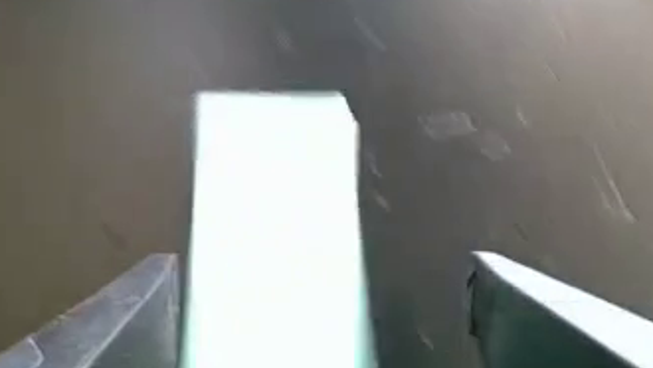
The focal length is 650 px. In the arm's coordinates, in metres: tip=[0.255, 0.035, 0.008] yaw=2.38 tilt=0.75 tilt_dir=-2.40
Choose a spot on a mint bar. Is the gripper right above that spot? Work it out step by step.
Mint bar: at (276, 268)
Going straight down, the gripper lands at: (325, 291)
Offset right in the image ≈ -0.009 m
Offset up in the image ≈ 0.004 m
Image right, in the arm's axes = (cos(yaw), sin(yaw)) = (cos(2.38), sin(2.38)) = (-0.724, 0.690)
Image up, in the arm's axes = (-sin(yaw), cos(yaw)) = (-0.690, -0.724)
Move = offset right × image right + offset up × image up = -0.009 × (-0.724, 0.690) + 0.004 × (-0.690, -0.724) = (0.004, -0.009) m
New position = tip + move = (0.255, 0.035) + (0.004, -0.009) = (0.259, 0.026) m
Distance to move = √(0.004² + (-0.009)²) = 0.010 m
Lined up (within 0.02 m)? 0.010 < 0.02, so yes
